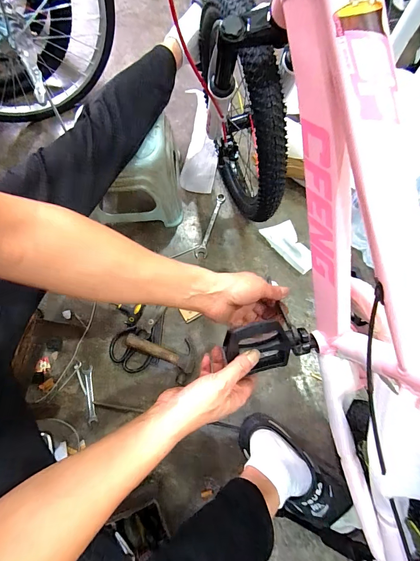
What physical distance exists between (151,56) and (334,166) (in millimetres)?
570

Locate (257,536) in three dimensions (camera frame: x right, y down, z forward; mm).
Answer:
(65, 375, 426)

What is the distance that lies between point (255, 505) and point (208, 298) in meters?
0.34

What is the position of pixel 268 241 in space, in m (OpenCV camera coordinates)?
(0.155, -0.109, 0.829)

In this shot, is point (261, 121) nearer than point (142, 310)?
Yes

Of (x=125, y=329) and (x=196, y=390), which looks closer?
(x=196, y=390)

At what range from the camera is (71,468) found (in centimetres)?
27.6

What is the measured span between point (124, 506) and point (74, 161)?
64.8 centimetres

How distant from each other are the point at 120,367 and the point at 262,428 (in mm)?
360

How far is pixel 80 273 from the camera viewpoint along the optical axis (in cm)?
30.7

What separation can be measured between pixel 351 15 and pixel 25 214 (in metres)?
0.34

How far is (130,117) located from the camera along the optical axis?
0.57m

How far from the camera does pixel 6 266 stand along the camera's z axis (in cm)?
26.1

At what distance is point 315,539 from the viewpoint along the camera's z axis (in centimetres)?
62.1

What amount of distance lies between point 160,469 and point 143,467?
17.09 inches

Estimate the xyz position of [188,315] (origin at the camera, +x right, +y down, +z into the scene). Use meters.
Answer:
(-0.062, 0.091, 0.741)

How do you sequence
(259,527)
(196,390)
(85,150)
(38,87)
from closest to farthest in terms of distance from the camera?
1. (196,390)
2. (259,527)
3. (85,150)
4. (38,87)

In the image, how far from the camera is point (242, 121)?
68.1cm

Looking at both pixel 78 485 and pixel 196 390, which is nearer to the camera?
pixel 78 485

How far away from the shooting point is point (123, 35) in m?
1.06

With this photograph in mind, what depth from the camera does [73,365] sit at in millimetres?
692

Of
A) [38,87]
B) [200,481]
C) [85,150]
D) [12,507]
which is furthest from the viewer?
[38,87]

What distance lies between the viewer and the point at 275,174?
53.4 centimetres
